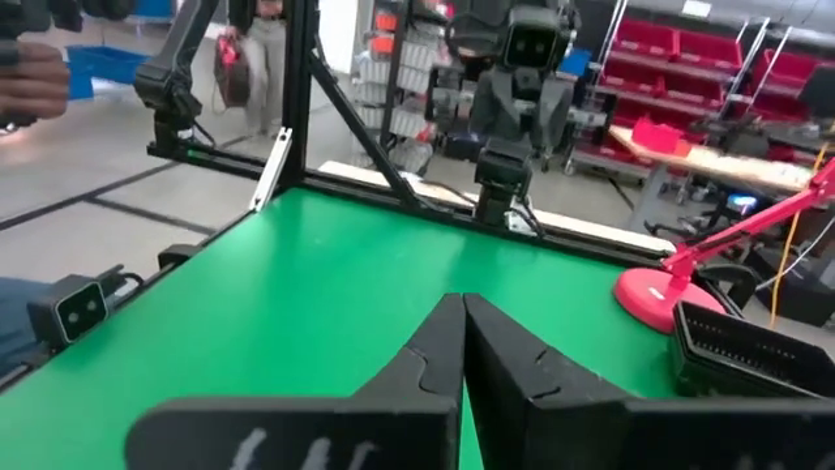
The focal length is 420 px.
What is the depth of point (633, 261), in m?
0.691
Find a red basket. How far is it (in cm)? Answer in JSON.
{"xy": [642, 38], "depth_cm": 343.4}
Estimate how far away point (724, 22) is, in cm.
339.1
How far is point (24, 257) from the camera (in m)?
1.701
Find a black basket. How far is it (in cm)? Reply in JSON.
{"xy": [770, 363], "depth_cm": 47.6}
